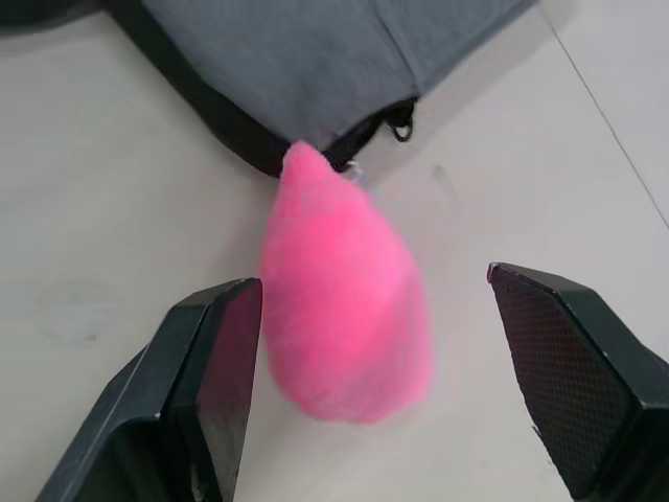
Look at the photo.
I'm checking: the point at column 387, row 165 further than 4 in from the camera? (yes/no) yes
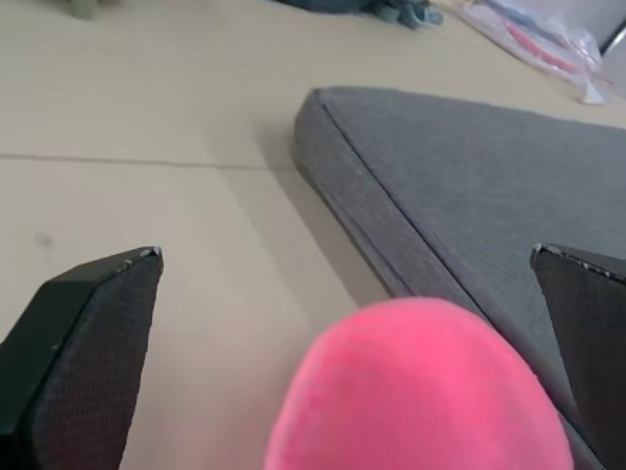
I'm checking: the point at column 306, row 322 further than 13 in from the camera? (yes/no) no
